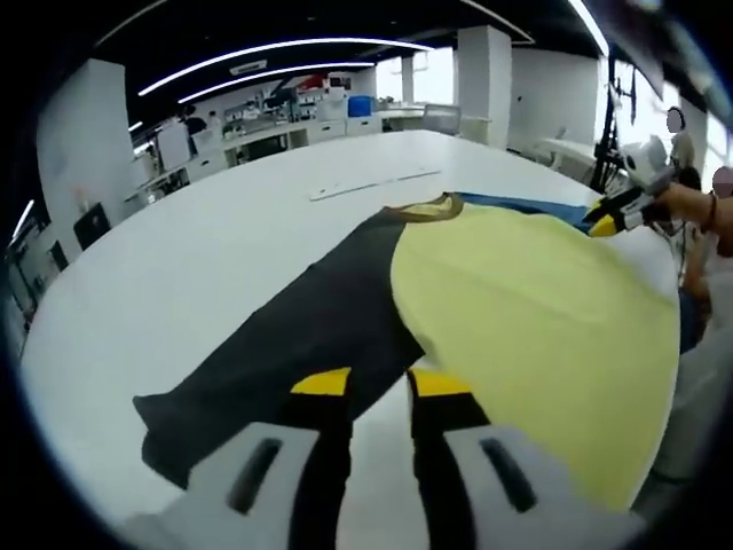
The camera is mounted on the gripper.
Which of pixel (478, 334) and the blue sleeve seen at (520, 206) is at the front, depth-wise? Answer: pixel (478, 334)
What's nearer the camera in this picture, the thin pale strip seen at (372, 185) or the white table seen at (206, 252)? Answer: the white table
Estimate how far the white table seen at (206, 252) lies from pixel (186, 217) in the physical scene. Answer: approx. 0.253 meters
depth of the black sleeve seen at (286, 345) Answer: approx. 0.178 meters
Pixel (362, 119) and the tan collar seen at (430, 209): which one is nearer to the camera? Answer: the tan collar seen at (430, 209)
please estimate depth for pixel (268, 141) Answer: approx. 2.548 meters
Is the camera more than 0.5 meters away from pixel (237, 242)? Write 1 for yes and 0 for no. Answer: 0
